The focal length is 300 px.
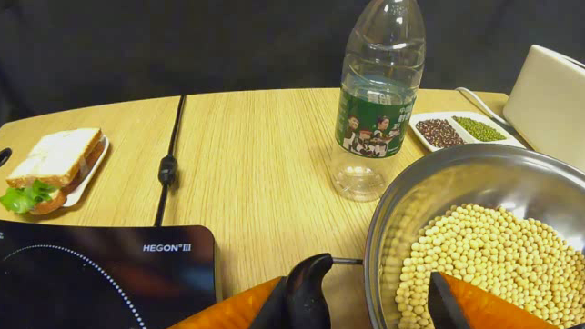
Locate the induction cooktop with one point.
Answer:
(81, 279)

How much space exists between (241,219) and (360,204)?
109mm

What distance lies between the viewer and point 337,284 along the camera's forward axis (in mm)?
198

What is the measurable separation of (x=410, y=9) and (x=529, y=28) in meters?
0.318

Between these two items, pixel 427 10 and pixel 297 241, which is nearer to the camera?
pixel 297 241

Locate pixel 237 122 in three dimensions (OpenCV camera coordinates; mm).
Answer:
(-71, -60, 366)

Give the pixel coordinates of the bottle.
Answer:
[379,88]

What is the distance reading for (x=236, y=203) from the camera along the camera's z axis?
0.857ft

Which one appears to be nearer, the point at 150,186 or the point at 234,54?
the point at 150,186

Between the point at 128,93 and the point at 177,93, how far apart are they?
0.103 meters

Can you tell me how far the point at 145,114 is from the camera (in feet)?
1.253

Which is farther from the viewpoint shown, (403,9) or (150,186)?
(150,186)

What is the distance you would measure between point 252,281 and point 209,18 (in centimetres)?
39.4

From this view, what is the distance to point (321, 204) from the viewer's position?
0.856ft

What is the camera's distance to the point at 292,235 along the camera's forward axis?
0.767 feet

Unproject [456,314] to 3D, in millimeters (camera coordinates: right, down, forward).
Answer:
(63, 72, 90)

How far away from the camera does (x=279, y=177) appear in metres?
0.288

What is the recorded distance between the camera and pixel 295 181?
11.21 inches

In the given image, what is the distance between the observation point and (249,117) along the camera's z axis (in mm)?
375
